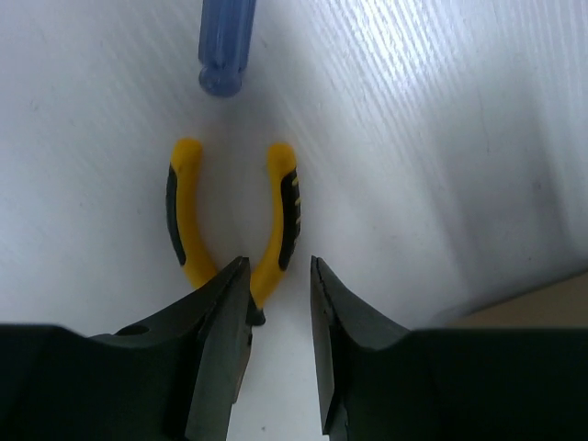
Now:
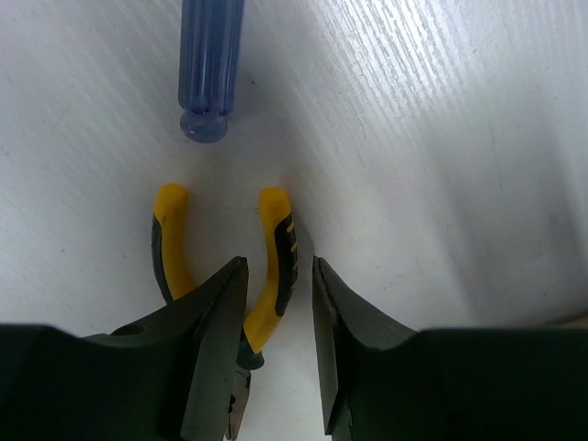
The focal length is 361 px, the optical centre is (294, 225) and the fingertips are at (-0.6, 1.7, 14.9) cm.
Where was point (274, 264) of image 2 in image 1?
[278, 218]
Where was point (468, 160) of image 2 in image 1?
[458, 125]
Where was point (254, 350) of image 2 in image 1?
[257, 305]
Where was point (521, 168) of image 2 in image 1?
[506, 134]
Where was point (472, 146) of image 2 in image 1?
[462, 111]
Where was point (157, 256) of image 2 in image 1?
[171, 207]
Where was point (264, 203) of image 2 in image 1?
[271, 158]
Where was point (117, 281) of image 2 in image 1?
[130, 237]
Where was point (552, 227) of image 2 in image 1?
[534, 192]
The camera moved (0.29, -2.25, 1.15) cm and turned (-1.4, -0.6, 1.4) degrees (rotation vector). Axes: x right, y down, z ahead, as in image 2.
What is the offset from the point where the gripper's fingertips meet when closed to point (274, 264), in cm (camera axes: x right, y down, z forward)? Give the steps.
In image 1: (278, 218)
Lens distortion: small
Without the rotation = (278, 218) rotated by (1.4, 0.6, -1.4) degrees = (282, 210)
Shift in y = 210 - 264 = -54 px
Pixels from centre = 210 - 225 = -15 px
Depth = (focal length * move down - pixels from centre * move ahead) / shift = (361 * (-2.25) - (-15) * 1.15) / (-54) = (-812.25 - (-17.25)) / (-54) = -795 / (-54) = 14.7 cm
Right of the camera = (x - centre x) * depth / focal length = (274 - 294) * 14.7 / 361 = -0.8 cm
Down from the camera = (y - centre y) * depth / focal length = (264 - 225) * 14.7 / 361 = 1.6 cm
From the fingertips = (right, down, depth) - fingertips = (-0.8, 1.6, 14.7) - (-0.6, 1.7, 14.9) = (-0.2, -0.1, -0.2) cm
Between the fingers? yes
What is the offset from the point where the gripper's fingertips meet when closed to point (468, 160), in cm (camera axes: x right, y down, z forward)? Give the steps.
In image 1: (458, 125)
Lens distortion: small
Without the rotation = (458, 125) rotated by (1.4, 0.6, -1.4) degrees = (461, 111)
Shift in y = 111 - 160 = -49 px
Pixels from centre = 111 - 225 = -114 px
Depth = (focal length * move down - pixels from centre * move ahead) / shift = (361 * (-2.25) - (-114) * 1.15) / (-49) = (-812.25 - (-131.1)) / (-49) = -681.15 / (-49) = 13.9 cm
Right of the camera = (x - centre x) * depth / focal length = (468 - 294) * 13.9 / 361 = 6.7 cm
Down from the camera = (y - centre y) * depth / focal length = (160 - 225) * 13.9 / 361 = -2.5 cm
From the fingertips = (right, down, depth) - fingertips = (6.7, -2.5, 13.9) - (-0.6, 1.7, 14.9) = (7.3, -4.2, -1.0) cm
Between the fingers? no
